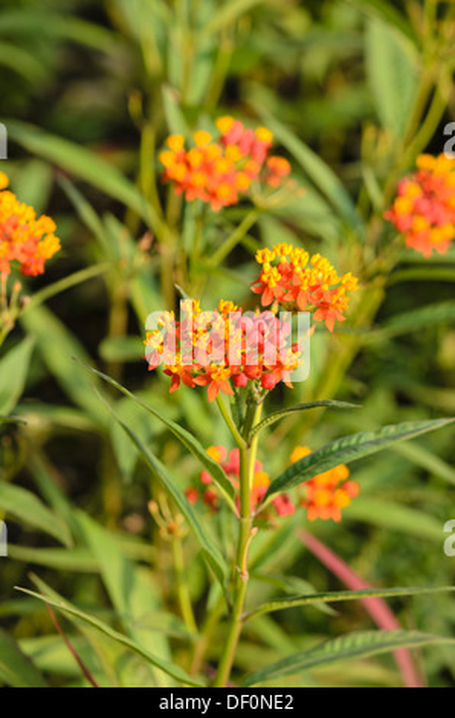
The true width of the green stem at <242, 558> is 0.3 centimetres.
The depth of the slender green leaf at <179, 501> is 43.2 centimetres.
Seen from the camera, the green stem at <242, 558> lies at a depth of 43.3 centimetres.
